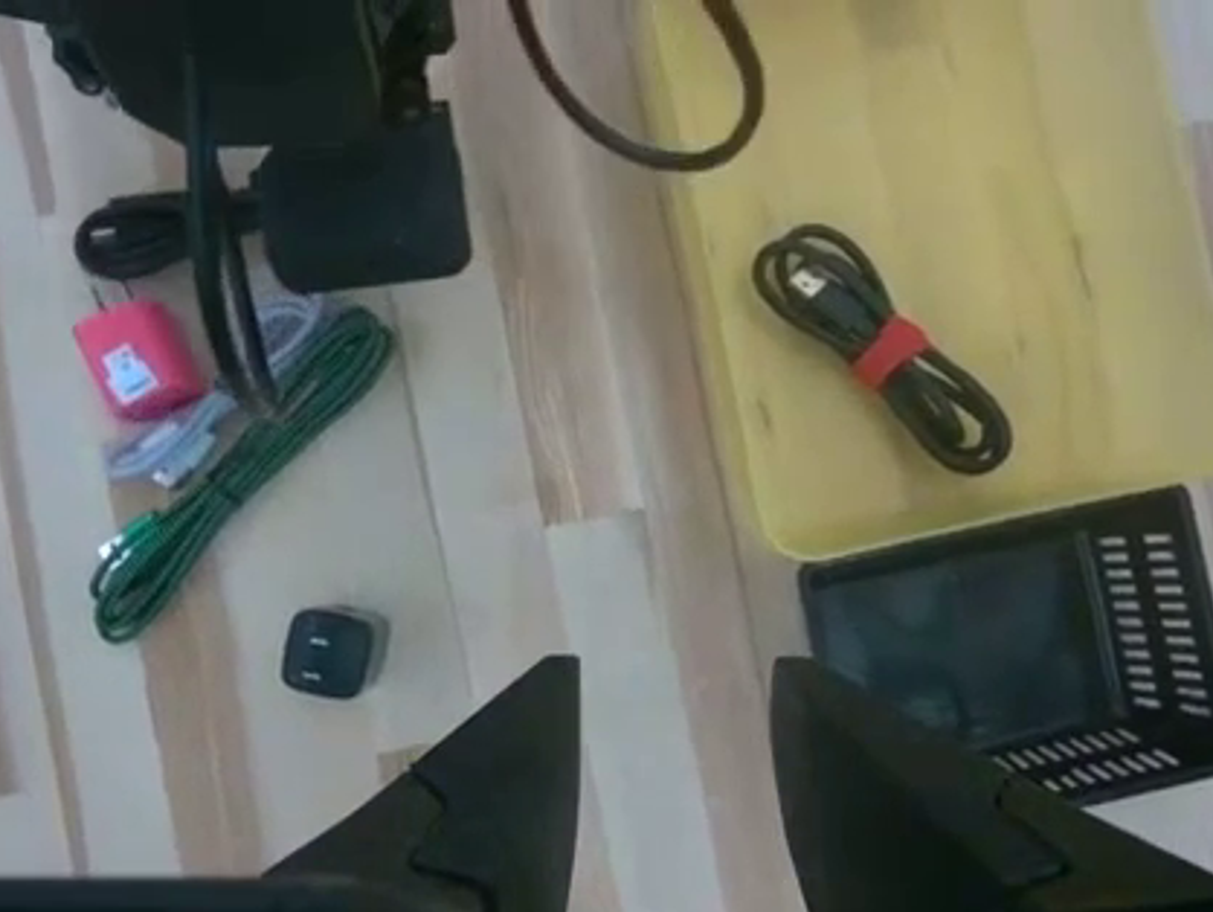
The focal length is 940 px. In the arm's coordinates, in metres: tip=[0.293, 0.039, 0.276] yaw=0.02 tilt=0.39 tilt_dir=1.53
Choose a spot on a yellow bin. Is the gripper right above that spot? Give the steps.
Yellow bin: at (970, 132)
Where the gripper would land: (597, 595)
Gap right in the image ≈ 0.164 m
Gap up in the image ≈ 0.204 m
Image right, in the arm's axes = (cos(yaw), sin(yaw)) = (cos(0.02), sin(0.02)) = (1.000, 0.020)
Image up, in the arm's axes = (-sin(yaw), cos(yaw)) = (-0.020, 1.000)
Move = gap right · image right + gap up · image up = 0.164 · (1.000, 0.020) + 0.204 · (-0.020, 1.000) = (0.160, 0.207) m
Target = tip + move = (0.293, 0.039) + (0.160, 0.207) = (0.453, 0.246) m
Distance to move = √(0.160² + 0.207²) = 0.262 m
Lined up (within 0.02 m)? 0.262 ≥ 0.02, so no
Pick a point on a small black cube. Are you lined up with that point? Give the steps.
Small black cube: at (338, 637)
Where the gripper would land: (597, 595)
Gap right in the image ≈ -0.099 m
Gap up in the image ≈ -0.015 m
Image right, in the arm's axes = (cos(yaw), sin(yaw)) = (cos(0.02), sin(0.02)) = (1.000, 0.020)
Image up, in the arm's axes = (-sin(yaw), cos(yaw)) = (-0.020, 1.000)
Move = gap right · image right + gap up · image up = -0.099 · (1.000, 0.020) + (-0.015) · (-0.020, 1.000) = (-0.099, -0.017) m
Target = tip + move = (0.293, 0.039) + (-0.099, -0.017) = (0.194, 0.022) m
Distance to move = √((-0.099)² + (-0.017)²) = 0.100 m
Lined up (within 0.02 m)? 0.100 ≥ 0.02, so no
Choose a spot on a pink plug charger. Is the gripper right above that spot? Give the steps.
Pink plug charger: at (137, 358)
Where the gripper would land: (597, 595)
Gap right in the image ≈ -0.180 m
Gap up in the image ≈ 0.093 m
Image right, in the arm's axes = (cos(yaw), sin(yaw)) = (cos(0.02), sin(0.02)) = (1.000, 0.020)
Image up, in the arm's axes = (-sin(yaw), cos(yaw)) = (-0.020, 1.000)
Move = gap right · image right + gap up · image up = -0.180 · (1.000, 0.020) + 0.093 · (-0.020, 1.000) = (-0.182, 0.089) m
Target = tip + move = (0.293, 0.039) + (-0.182, 0.089) = (0.111, 0.128) m
Distance to move = √((-0.182)² + 0.089²) = 0.203 m
Lined up (within 0.02 m)? 0.203 ≥ 0.02, so no
